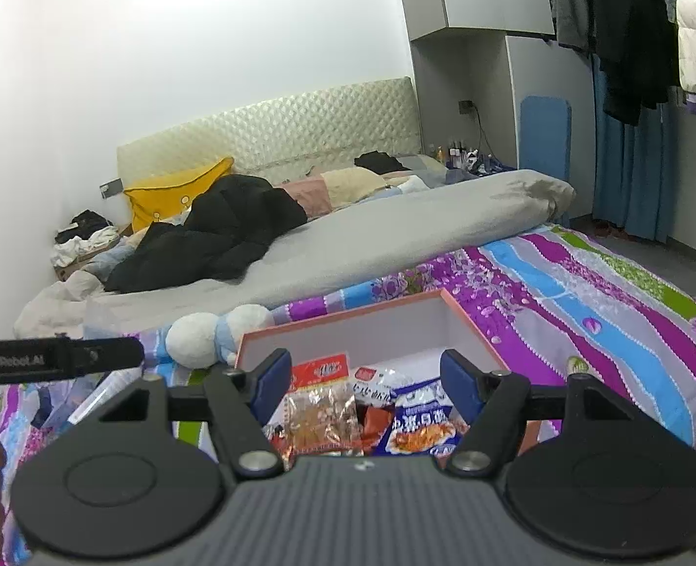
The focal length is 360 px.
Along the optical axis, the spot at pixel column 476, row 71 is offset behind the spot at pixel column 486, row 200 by 0.86 metres.
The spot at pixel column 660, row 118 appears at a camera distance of 1.30 metres.
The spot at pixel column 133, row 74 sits 1.60 metres from the camera.
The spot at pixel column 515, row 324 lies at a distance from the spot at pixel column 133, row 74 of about 2.27 metres.
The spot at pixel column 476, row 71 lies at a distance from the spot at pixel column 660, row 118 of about 1.16 metres.
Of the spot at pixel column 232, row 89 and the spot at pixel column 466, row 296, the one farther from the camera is the spot at pixel column 232, row 89.
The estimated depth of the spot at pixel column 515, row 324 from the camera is 0.59 metres.
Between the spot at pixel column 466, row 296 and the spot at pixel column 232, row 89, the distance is 1.79 metres.
